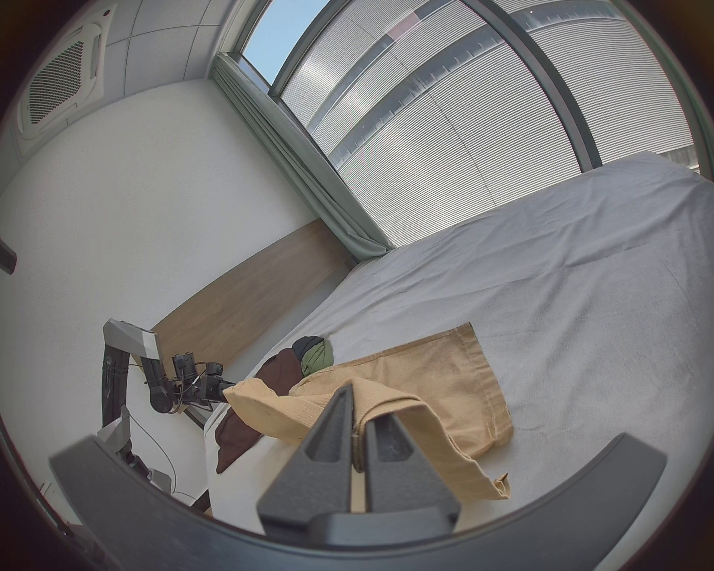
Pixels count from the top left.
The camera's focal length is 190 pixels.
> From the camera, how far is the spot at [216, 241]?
Roughly 37.9 inches.
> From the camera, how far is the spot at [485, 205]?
Roughly 35.4 inches.
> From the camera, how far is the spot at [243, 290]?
Roughly 38.4 inches.
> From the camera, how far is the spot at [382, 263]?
Roughly 44.2 inches.
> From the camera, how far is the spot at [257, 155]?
Roughly 48.8 inches.
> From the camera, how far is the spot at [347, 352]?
Roughly 21.1 inches.
